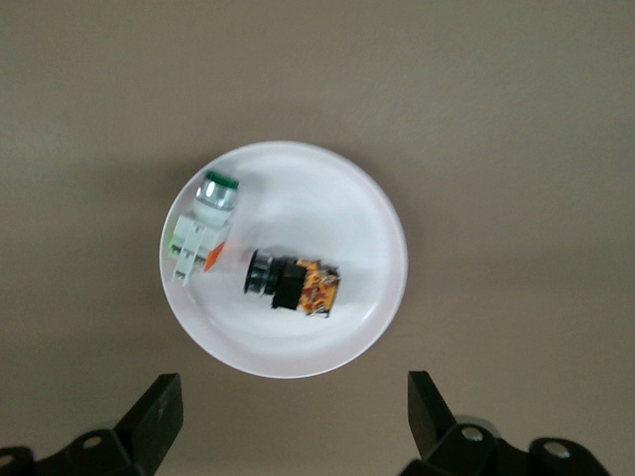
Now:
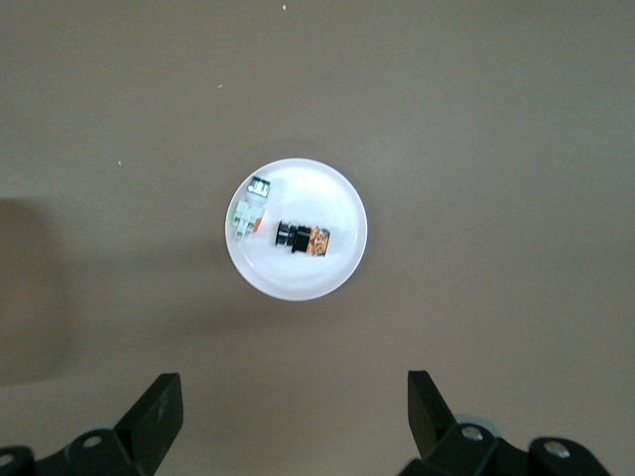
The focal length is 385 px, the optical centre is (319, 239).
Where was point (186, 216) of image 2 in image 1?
[96, 232]
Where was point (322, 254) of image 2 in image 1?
[325, 312]
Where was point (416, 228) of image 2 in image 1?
[487, 268]
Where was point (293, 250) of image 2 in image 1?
[274, 304]
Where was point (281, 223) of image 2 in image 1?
[256, 254]
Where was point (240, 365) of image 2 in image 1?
[193, 459]
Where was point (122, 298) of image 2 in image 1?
[1, 357]
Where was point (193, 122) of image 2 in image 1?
[100, 64]
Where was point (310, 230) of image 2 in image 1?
[305, 271]
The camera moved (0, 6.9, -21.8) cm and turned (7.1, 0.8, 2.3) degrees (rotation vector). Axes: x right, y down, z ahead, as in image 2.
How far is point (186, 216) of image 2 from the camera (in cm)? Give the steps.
Match in image 1: (96, 232)
Lens distortion: small
Without the rotation = (96, 232) rotated by (-7.1, -0.8, -2.3) degrees = (88, 289)
Parallax in x = 88 - 186 = -98 px
Pixels from centre = 88 - 319 = -231 px
Depth = (focal length * move right - pixels from centre * move ahead) / parallax = (385 * 0 - (-231) * (-21.8)) / (-98) = (0 - 5035.8) / (-98) = -5035.8 / (-98) = 51.4 cm
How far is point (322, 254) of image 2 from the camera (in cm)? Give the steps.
Match in image 1: (325, 312)
Lens distortion: small
Without the rotation = (325, 312) rotated by (-7.1, -0.8, -2.3) degrees = (324, 363)
Parallax in y = 363 - 254 = 109 px
Pixels from centre = 363 - 239 = 124 px
Depth = (focal length * move down - pixels from centre * move ahead) / parallax = (385 * 6.9 - 124 * (-21.8)) / 109 = (2656.5 - (-2703.2)) / 109 = 5359.7 / 109 = 49.2 cm
